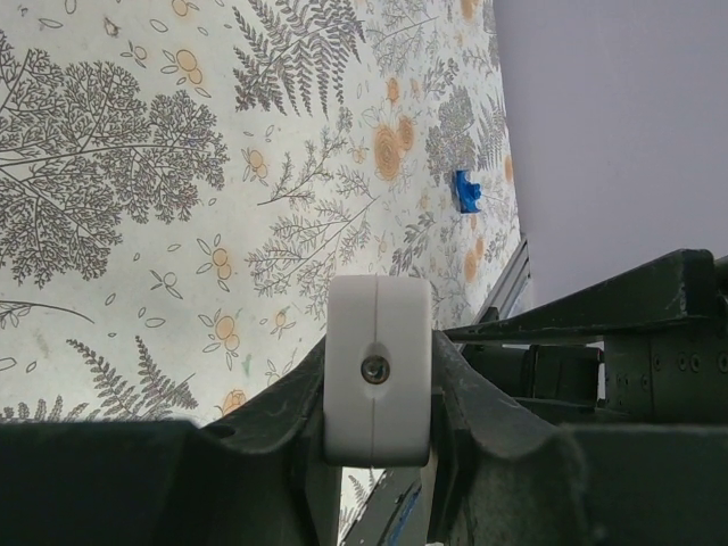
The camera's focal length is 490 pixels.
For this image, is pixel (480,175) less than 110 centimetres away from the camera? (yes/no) yes
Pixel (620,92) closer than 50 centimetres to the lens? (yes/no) no
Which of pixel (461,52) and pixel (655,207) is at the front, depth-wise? It's pixel (461,52).
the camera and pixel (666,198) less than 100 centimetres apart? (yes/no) yes
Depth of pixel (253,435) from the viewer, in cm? Its depth is about 7 centimetres.
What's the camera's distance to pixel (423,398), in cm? About 9 centimetres.
